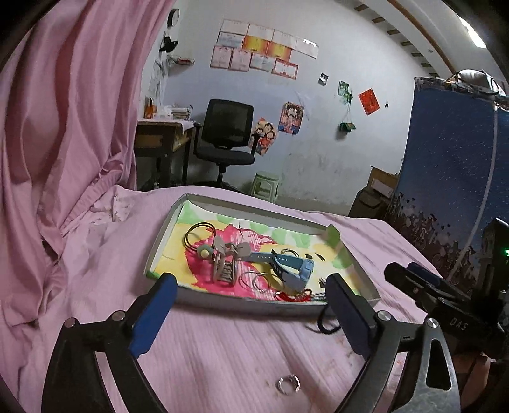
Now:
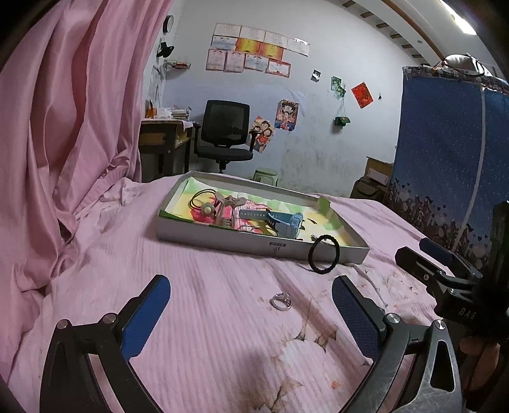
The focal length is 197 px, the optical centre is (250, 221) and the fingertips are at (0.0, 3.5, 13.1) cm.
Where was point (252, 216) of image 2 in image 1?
[256, 258]
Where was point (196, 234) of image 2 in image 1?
[192, 297]
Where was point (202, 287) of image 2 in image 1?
[201, 370]
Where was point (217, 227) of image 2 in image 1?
[217, 295]
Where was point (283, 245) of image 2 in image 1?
[291, 308]
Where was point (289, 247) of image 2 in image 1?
[298, 310]
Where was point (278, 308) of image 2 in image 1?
[284, 393]
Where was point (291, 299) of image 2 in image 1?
[298, 381]
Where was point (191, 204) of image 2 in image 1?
[186, 242]
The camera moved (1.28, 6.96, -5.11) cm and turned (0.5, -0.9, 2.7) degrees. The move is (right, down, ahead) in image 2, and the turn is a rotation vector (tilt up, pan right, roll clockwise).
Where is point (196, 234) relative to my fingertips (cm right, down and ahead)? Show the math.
In image 1: (192, 297)
Lens distortion: too large to triangulate
Depth ≈ 24.0 cm
Right of the camera ≈ -6.8 cm
Down from the camera ≈ 1.6 cm
Offset = (right, down, depth) - fingertips = (-6.8, 1.6, 24.0) - (0.0, 3.5, 13.1) = (-6.8, -1.9, 10.9) cm
Between the fingers? no
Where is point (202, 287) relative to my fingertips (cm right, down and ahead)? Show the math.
In image 1: (201, 370)
Lens distortion: too large to triangulate
Depth ≈ 18.2 cm
Right of the camera ≈ -4.8 cm
Down from the camera ≈ 6.5 cm
Offset = (right, down, depth) - fingertips = (-4.8, 6.5, 18.2) - (0.0, 3.5, 13.1) = (-4.8, 3.0, 5.1) cm
Between the fingers? no
